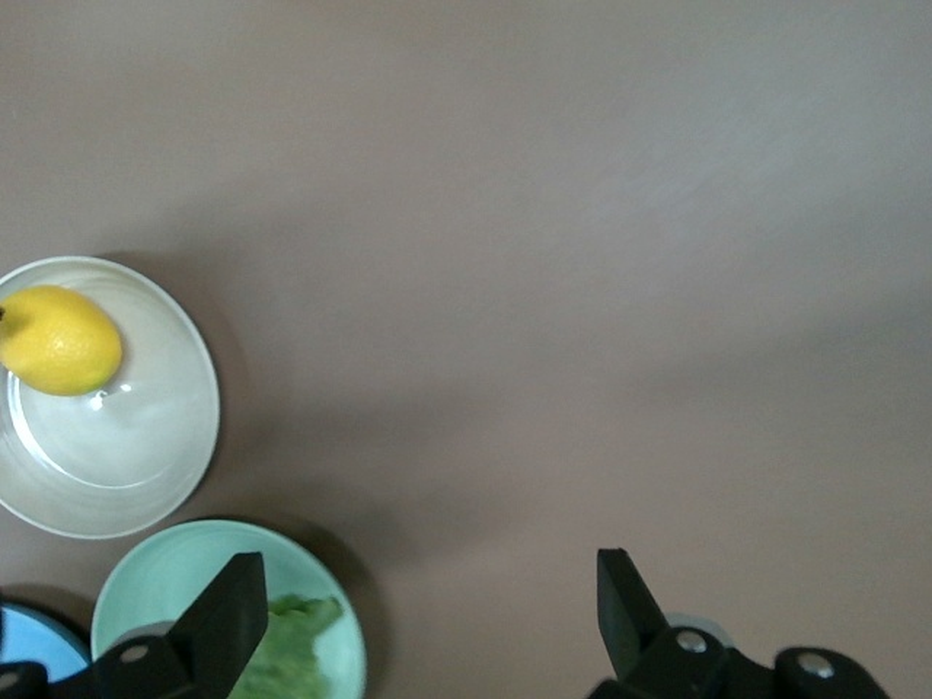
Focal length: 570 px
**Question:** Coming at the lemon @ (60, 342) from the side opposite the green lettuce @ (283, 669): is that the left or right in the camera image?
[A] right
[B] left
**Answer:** B

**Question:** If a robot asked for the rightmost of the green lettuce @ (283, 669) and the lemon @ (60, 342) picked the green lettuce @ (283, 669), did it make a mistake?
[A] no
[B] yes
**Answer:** A

